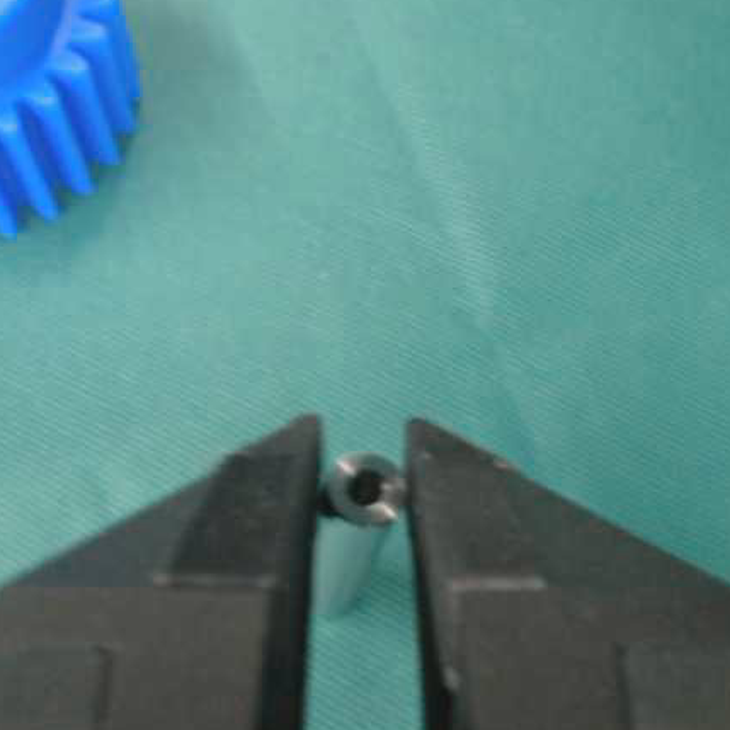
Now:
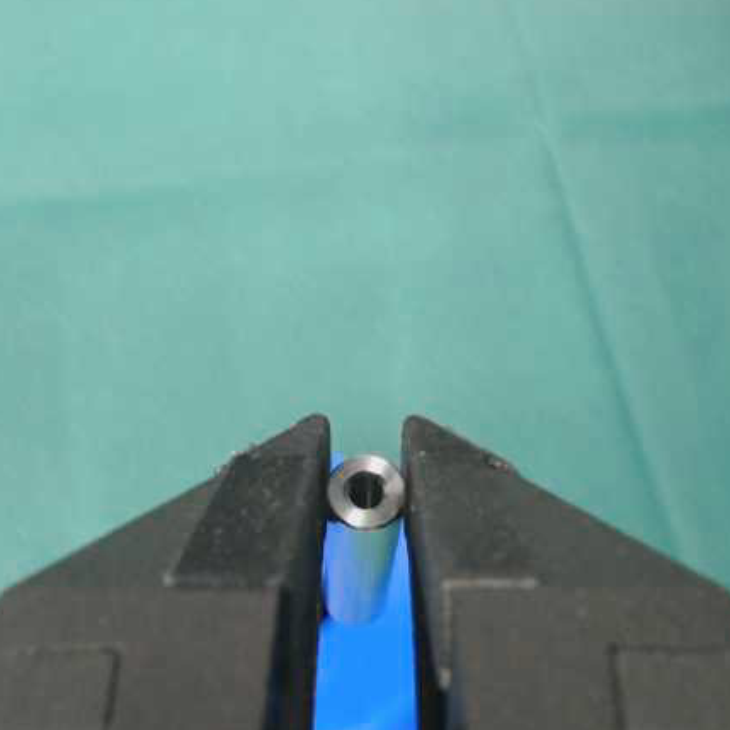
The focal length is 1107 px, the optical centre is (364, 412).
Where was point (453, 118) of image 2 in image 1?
out of view
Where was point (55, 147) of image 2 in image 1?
out of view
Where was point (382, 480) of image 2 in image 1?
moved
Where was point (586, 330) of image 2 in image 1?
out of view
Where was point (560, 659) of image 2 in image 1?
on the gripper
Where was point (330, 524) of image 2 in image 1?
moved
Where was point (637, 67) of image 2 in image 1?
out of view
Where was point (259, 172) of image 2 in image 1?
out of view
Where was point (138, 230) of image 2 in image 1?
out of view
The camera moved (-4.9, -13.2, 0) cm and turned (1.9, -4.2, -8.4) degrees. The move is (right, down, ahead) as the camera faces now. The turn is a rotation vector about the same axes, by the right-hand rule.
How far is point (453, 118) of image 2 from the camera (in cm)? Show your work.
In image 1: out of view, so can't triangulate
Depth by eye ≈ 34.5 cm
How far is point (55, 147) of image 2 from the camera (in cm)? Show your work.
In image 1: out of view, so can't triangulate
Depth by eye ≈ 34.2 cm
